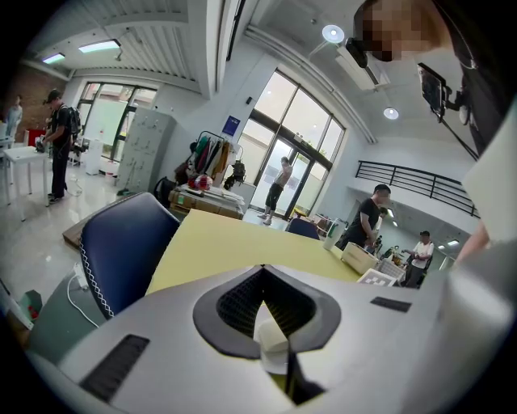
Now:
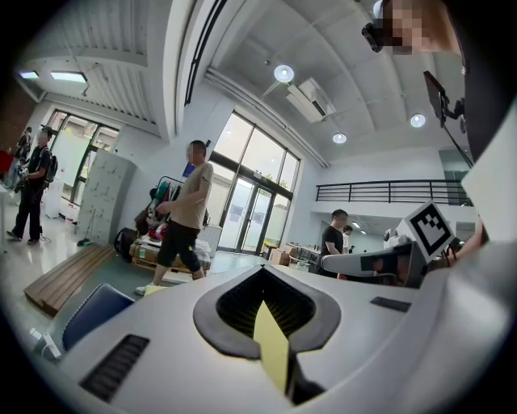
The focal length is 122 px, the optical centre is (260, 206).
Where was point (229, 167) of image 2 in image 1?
[269, 127]
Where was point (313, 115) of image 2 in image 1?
[364, 82]
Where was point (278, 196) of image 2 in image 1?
[316, 164]
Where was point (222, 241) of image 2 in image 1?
[254, 200]
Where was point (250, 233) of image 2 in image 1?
[282, 197]
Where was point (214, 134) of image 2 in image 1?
[255, 92]
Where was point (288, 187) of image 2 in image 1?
[328, 157]
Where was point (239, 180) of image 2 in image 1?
[278, 141]
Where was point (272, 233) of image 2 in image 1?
[304, 201]
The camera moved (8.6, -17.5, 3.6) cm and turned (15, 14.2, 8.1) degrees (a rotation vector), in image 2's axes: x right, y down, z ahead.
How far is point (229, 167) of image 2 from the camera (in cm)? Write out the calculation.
Match in image 1: (269, 127)
Lens distortion: too large to triangulate
Estimated depth ~ 351.9 cm
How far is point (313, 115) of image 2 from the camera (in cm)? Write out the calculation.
Match in image 1: (364, 82)
Lens distortion: too large to triangulate
Estimated depth ~ 345.4 cm
